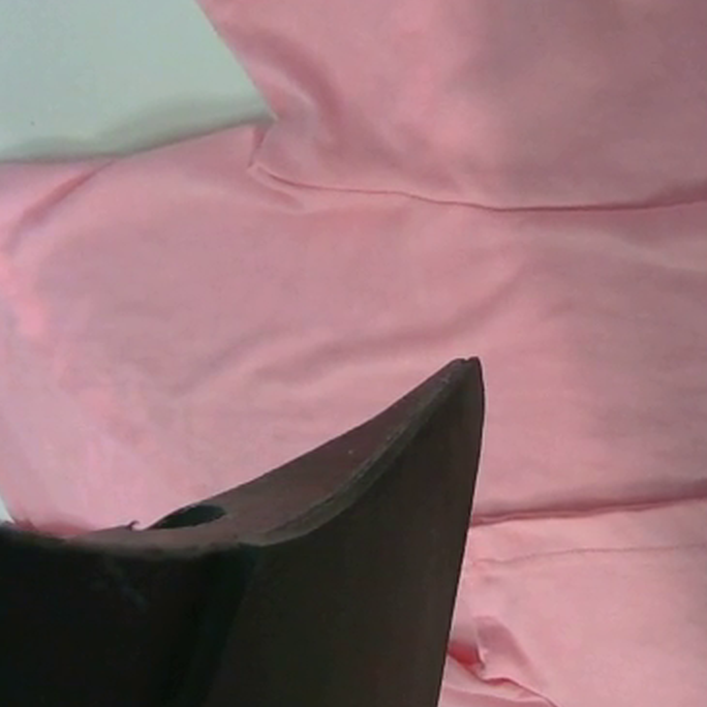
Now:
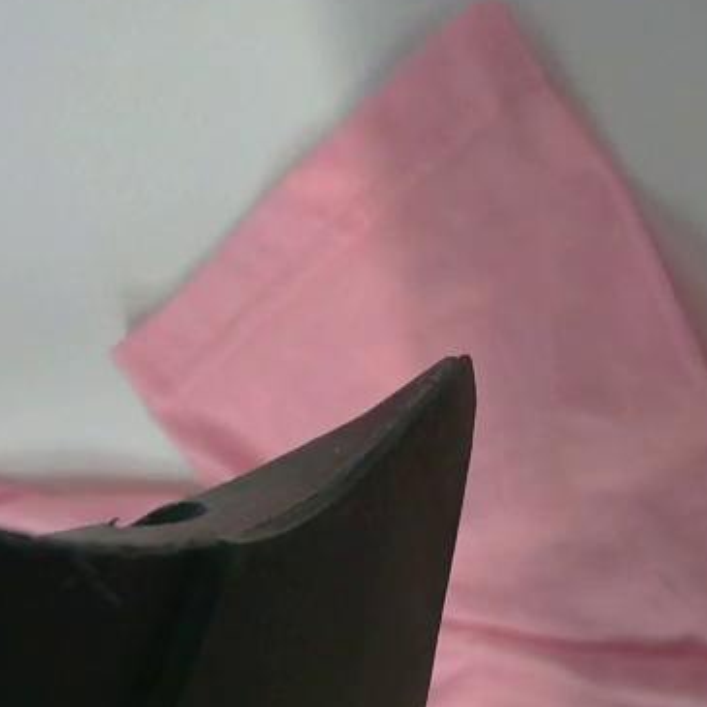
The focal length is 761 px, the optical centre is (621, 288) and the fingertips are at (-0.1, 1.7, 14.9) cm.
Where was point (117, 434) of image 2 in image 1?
[195, 77]
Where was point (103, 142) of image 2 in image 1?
out of view
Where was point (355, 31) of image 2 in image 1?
out of view
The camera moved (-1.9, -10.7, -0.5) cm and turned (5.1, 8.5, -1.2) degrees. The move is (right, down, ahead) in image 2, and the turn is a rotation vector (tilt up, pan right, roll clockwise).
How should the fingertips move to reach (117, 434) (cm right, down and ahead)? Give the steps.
Same point in image 1: (195, 77)
Lens distortion: small
Corrected for the turn = (195, 77) rotated by (-5.1, -8.5, 1.2) degrees = (48, 120)
Shift in y = 120 − 434 = -314 px
Pixels from centre = 120 − 288 = -168 px
Depth = (focal length × move down − pixels from centre × move ahead) / shift = (761 × (-10.7) − (-168) × (-0.5)) / (-314) = (-8142.7 − 84) / (-314) = -8226.7 / (-314) = 26.2 cm
Right of the camera ≈ -17.6 cm
Down from the camera ≈ 5.1 cm
Offset = (right, down, depth) − fingertips = (-17.6, 5.1, 26.2) − (-0.1, 1.7, 14.9) = (-17.5, 3.4, 11.3) cm
Between the fingers? no
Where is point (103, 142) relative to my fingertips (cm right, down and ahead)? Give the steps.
Same point in image 1: out of view, so can't triangulate
Estimated depth ≈ 21.8 cm
Right of the camera ≈ -15.1 cm
Down from the camera ≈ -4.2 cm
Offset = (right, down, depth) − fingertips = (-15.1, -4.2, 21.8) − (-0.1, 1.7, 14.9) = (-15.0, -5.9, 6.9) cm
Between the fingers? no
